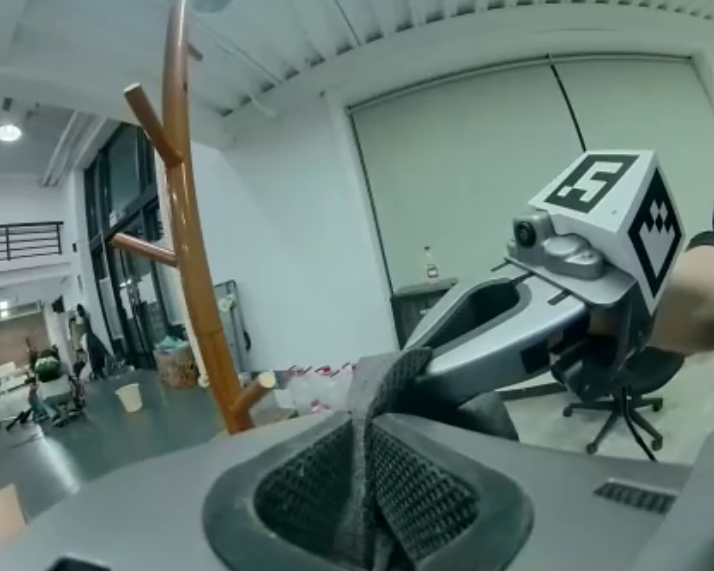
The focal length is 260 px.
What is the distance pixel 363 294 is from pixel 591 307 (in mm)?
1885

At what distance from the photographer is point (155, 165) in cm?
271.4

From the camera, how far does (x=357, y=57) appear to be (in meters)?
1.646

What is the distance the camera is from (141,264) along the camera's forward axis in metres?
3.118

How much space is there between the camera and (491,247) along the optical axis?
1799mm

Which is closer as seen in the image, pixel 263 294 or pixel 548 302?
pixel 548 302

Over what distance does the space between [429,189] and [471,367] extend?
1.987 metres

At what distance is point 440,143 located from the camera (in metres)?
1.802

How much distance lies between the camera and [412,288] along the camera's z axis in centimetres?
144.5

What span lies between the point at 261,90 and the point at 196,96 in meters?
0.564

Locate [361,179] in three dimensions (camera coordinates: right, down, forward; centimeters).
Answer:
(3.3, -83.6, 194.8)

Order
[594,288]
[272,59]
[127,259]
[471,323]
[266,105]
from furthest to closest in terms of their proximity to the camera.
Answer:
[127,259] > [266,105] > [272,59] > [471,323] > [594,288]

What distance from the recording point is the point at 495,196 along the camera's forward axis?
68.51 inches

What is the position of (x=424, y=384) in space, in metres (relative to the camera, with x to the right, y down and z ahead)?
(0.034, 0.050, 0.123)

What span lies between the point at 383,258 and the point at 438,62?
1.595 meters

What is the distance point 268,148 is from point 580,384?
2.502 m

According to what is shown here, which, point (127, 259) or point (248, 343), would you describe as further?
point (127, 259)

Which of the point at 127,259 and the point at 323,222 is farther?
the point at 127,259

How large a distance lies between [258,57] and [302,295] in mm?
1924

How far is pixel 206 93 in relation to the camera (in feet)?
5.591

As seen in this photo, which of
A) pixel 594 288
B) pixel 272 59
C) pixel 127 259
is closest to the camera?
pixel 594 288

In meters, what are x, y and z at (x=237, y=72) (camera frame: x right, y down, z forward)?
(-0.938, -1.683, 1.603)

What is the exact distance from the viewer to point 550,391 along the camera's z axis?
5.358ft
